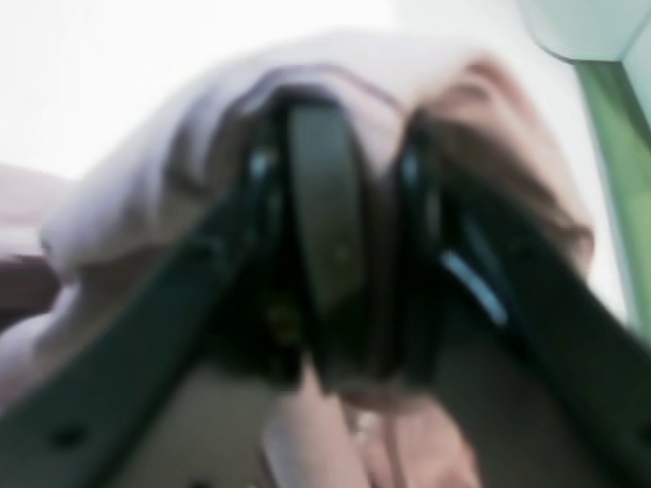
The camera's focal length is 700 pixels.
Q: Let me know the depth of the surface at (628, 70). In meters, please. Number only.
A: 0.467
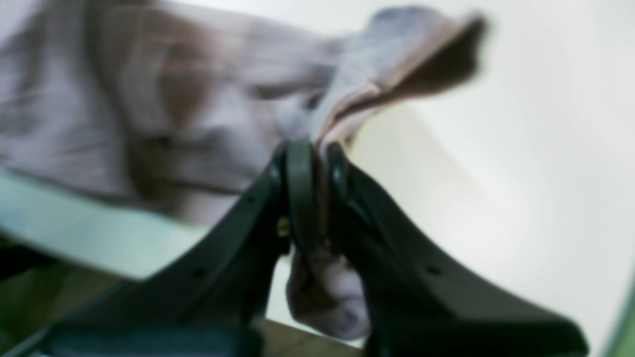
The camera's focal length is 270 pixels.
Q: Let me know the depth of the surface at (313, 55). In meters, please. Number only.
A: 0.179
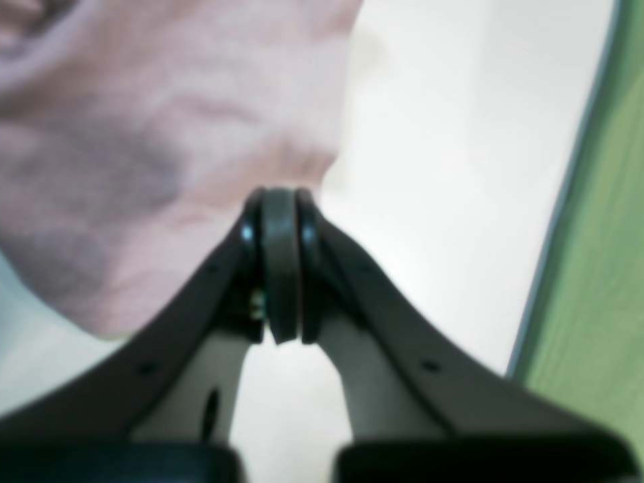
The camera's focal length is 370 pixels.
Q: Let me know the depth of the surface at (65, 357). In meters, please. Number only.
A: 0.149
